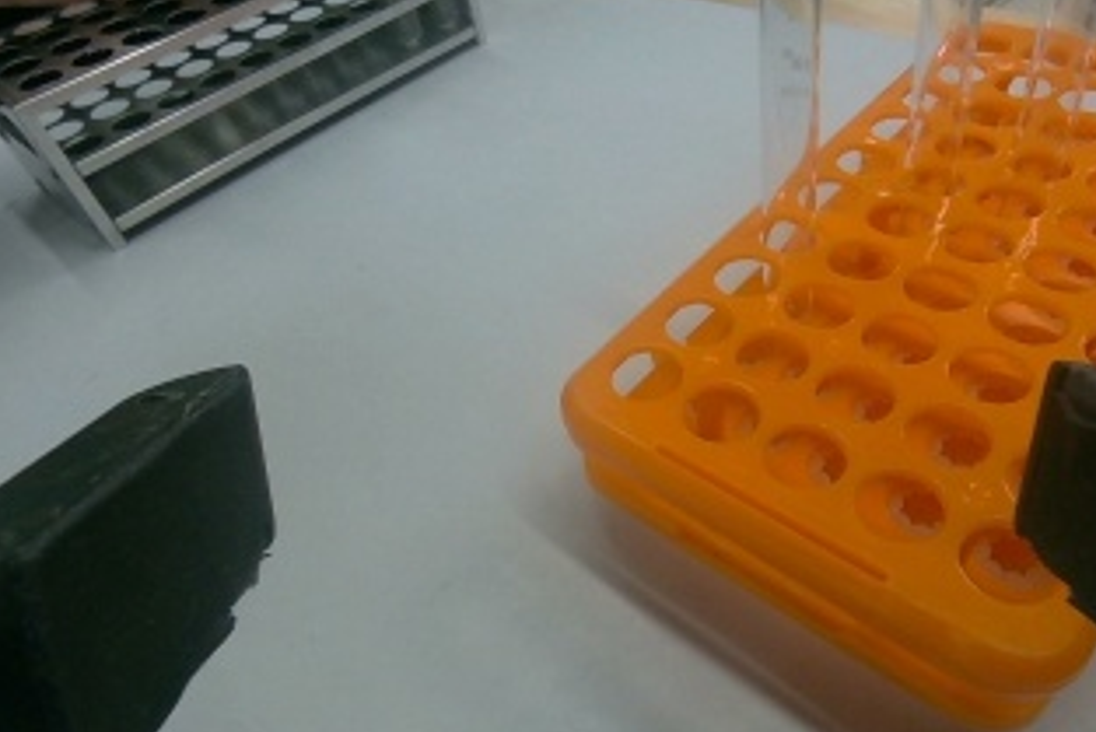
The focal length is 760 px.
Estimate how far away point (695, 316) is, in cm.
22.7
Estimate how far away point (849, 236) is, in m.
0.216
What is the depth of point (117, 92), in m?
0.352
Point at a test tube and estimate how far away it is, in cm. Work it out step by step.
Location: (786, 57)
Endpoints: (761, 96), (817, 96)
Apparent size = 817 - 761 = 56 px
Physical size ≈ 1.5 cm
Depth = focal length * physical size / apparent size = 760 * 1.5 / 56 = 20.4 cm
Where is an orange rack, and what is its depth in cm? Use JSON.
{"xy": [803, 408], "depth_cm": 17.7}
